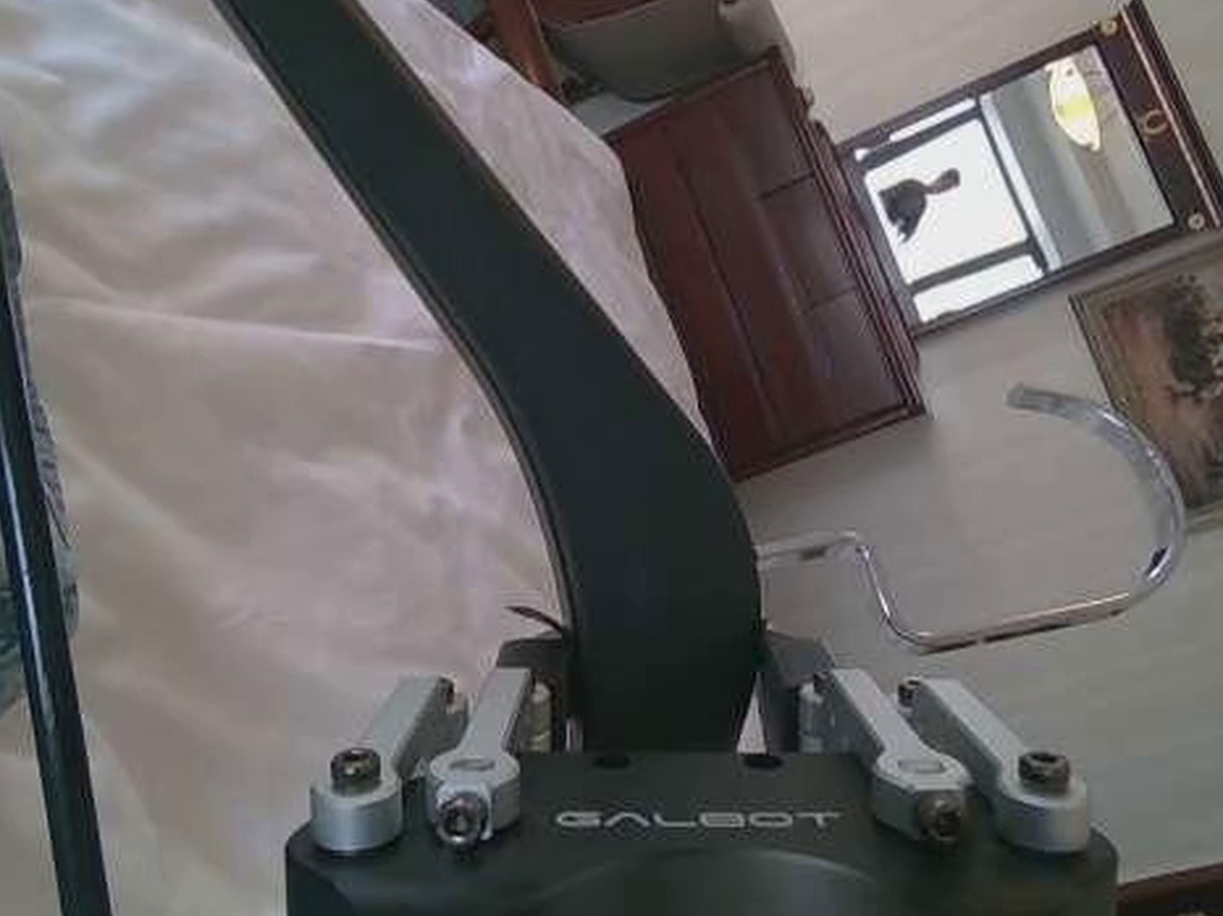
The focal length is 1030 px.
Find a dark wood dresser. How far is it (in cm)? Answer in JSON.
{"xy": [767, 274], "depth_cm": 300.9}
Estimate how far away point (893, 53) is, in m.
3.350
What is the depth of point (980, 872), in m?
0.111
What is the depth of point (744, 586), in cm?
19.9
